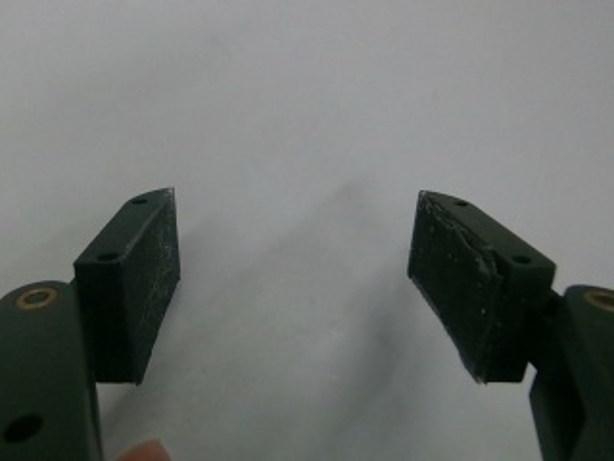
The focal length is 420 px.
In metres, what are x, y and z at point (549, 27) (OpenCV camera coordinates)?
(0.096, -0.081, 0.175)

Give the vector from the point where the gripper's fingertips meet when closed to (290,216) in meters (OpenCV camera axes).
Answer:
(0.000, 0.000, 0.016)

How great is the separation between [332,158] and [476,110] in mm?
58

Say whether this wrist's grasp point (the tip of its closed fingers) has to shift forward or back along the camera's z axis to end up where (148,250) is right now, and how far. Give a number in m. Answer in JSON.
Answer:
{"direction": "back", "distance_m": 0.029}

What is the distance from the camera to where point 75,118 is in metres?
0.12

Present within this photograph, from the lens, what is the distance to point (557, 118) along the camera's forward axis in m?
0.16

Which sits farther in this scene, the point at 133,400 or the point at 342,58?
the point at 342,58

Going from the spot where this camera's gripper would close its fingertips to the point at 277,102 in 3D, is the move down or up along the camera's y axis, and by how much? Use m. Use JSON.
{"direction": "up", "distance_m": 0.037}

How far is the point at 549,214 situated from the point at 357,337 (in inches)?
3.11

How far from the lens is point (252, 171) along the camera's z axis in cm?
12.6

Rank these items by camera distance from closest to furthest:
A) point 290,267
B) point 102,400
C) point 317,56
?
1. point 102,400
2. point 290,267
3. point 317,56

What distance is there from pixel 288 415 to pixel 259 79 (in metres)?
0.10

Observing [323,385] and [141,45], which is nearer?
[323,385]

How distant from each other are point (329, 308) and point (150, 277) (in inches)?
2.11

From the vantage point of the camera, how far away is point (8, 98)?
0.380 ft

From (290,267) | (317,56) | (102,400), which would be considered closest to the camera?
(102,400)

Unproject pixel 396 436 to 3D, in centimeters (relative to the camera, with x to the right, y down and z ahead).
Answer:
(2.3, 5.3, 10.9)

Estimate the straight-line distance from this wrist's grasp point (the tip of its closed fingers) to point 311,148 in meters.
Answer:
0.03

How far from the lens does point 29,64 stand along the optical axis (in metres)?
0.12

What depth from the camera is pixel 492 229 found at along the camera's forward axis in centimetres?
8.4

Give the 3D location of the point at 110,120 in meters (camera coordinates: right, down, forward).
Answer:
(-0.060, -0.033, 0.121)

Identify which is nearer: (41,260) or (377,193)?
(41,260)

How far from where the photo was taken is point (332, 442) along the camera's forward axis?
10.5cm

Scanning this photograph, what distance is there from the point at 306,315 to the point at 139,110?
0.262 feet

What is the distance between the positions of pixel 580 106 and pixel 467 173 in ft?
0.20

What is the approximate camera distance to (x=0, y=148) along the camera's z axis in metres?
0.11

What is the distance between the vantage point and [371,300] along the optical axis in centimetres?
12.0
